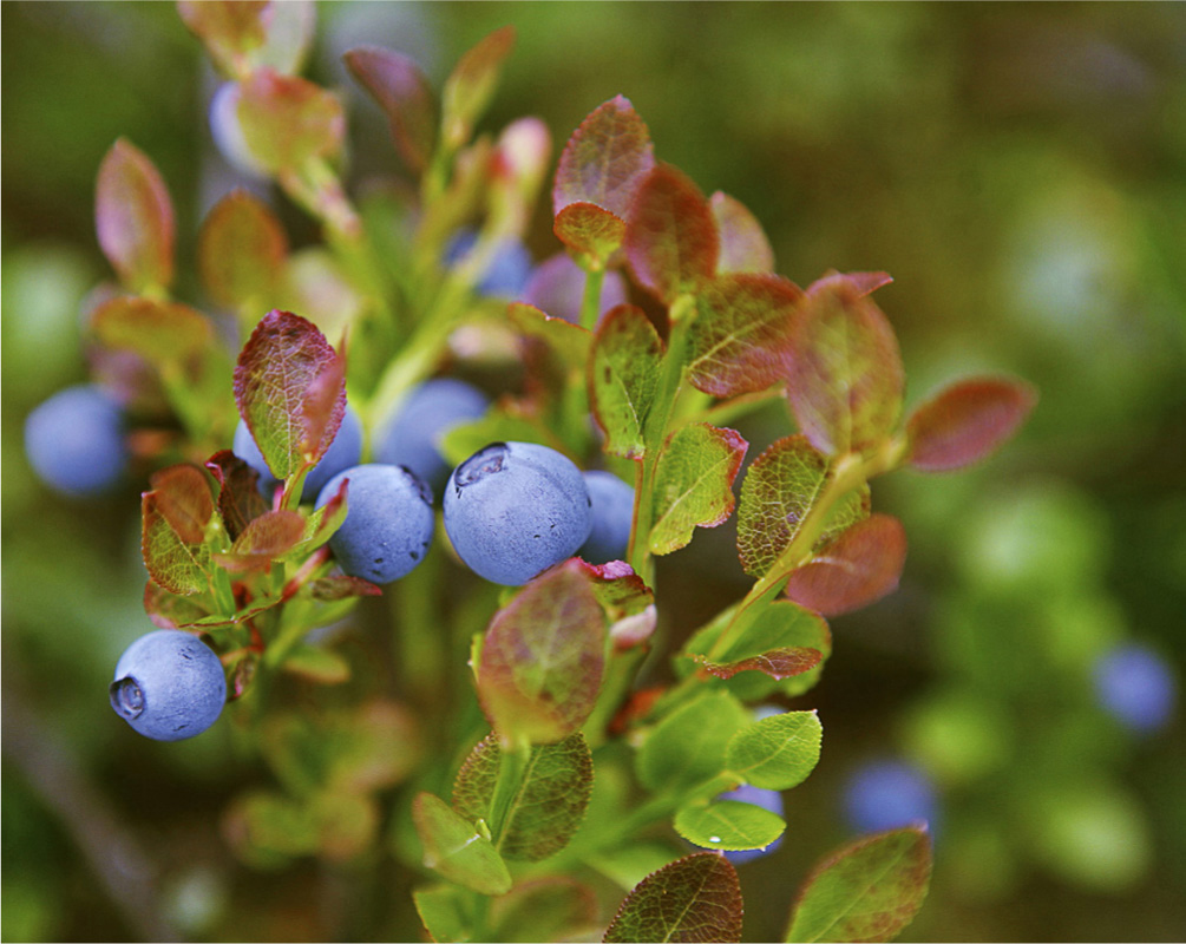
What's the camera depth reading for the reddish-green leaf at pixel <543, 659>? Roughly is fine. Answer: 3 inches.
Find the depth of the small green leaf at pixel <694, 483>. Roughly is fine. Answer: 3 inches.
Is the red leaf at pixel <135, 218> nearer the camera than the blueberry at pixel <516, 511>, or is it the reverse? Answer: The blueberry.
